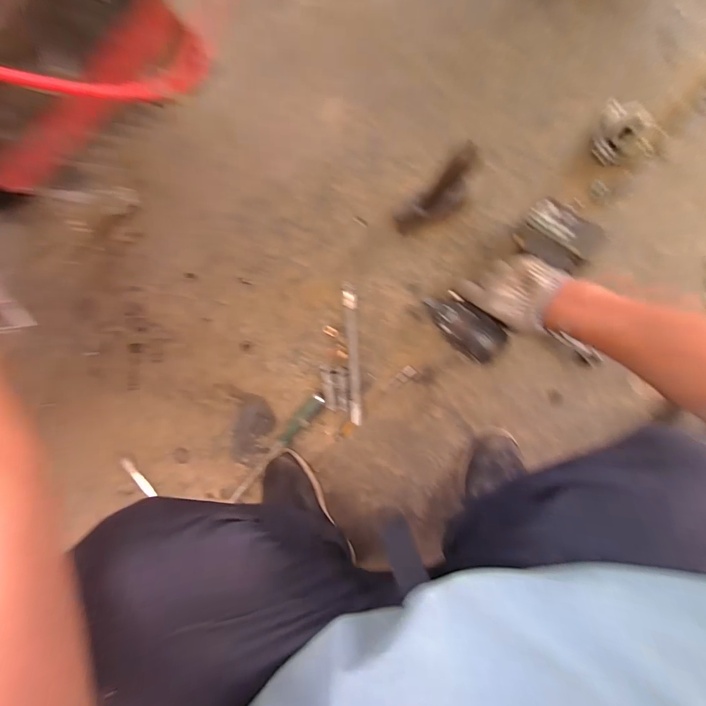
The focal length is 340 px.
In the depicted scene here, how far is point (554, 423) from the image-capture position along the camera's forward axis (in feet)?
1.934

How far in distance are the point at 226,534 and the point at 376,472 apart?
37.3 centimetres

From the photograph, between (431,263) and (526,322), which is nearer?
(526,322)

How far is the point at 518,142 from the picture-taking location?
1.787ft

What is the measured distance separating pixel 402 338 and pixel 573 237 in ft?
0.940

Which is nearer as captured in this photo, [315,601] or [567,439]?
[315,601]

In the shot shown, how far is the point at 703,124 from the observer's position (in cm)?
51.9

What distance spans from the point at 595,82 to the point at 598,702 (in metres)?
0.727

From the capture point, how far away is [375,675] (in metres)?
0.196

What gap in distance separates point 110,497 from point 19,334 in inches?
13.38

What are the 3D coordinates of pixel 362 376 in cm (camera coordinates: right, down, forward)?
(1.7, 4.3, 61.5)

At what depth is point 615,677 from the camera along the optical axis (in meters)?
0.175

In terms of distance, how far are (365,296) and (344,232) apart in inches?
4.40

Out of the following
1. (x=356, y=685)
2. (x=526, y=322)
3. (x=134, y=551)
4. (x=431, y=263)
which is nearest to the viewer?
(x=356, y=685)

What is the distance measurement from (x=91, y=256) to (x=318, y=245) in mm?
380

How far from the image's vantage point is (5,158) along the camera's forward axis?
0.812 ft

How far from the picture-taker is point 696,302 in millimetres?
525

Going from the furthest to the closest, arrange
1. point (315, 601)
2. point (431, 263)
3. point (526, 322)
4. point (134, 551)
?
point (431, 263)
point (526, 322)
point (315, 601)
point (134, 551)

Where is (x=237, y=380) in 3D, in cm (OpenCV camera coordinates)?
(-20.8, 5.0, 62.1)

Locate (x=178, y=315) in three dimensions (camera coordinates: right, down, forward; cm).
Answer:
(-30.6, -6.6, 60.4)

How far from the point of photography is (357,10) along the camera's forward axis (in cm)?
52.6

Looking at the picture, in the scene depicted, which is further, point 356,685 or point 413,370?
point 413,370

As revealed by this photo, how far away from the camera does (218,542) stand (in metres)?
0.274
